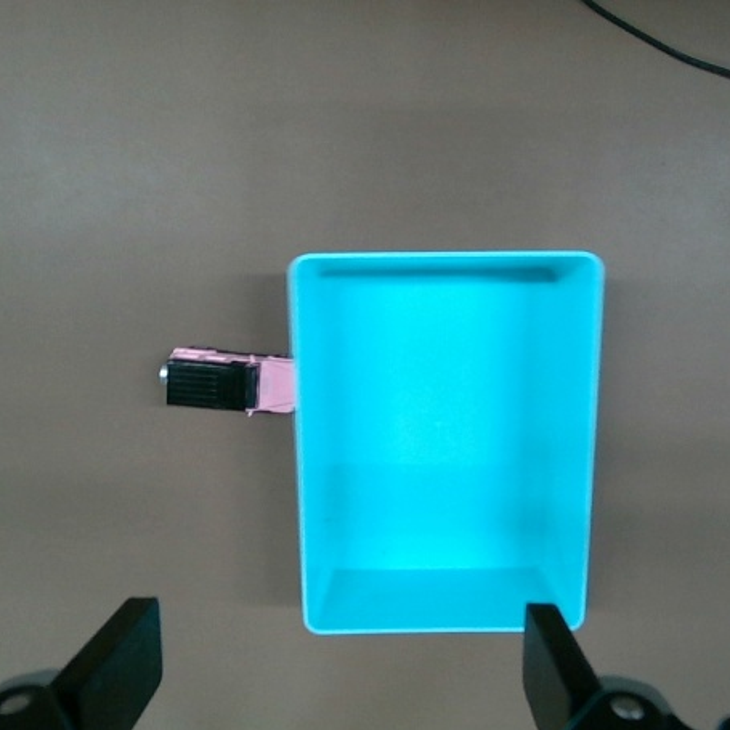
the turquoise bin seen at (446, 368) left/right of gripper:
right
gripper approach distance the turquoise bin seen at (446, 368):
17.2 in
